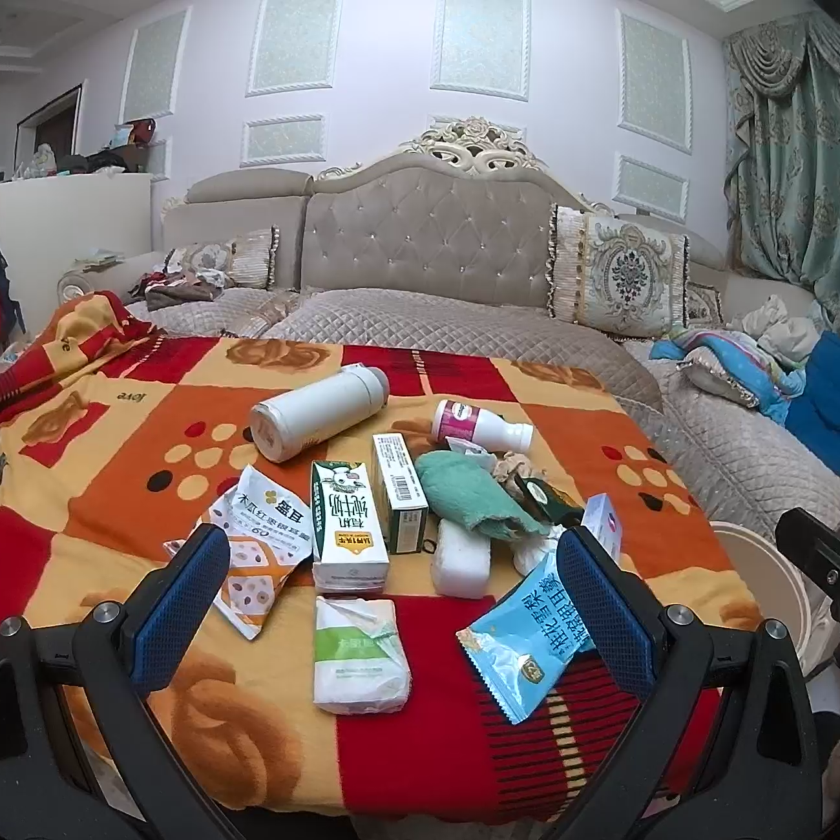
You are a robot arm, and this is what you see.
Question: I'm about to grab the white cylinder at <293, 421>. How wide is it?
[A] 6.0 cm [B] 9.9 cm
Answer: A

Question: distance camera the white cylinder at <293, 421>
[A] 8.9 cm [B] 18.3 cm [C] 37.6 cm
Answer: C

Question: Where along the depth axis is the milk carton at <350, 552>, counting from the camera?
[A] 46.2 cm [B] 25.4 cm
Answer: B

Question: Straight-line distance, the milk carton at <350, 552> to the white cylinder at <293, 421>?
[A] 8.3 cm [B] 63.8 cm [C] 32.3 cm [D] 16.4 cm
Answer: D

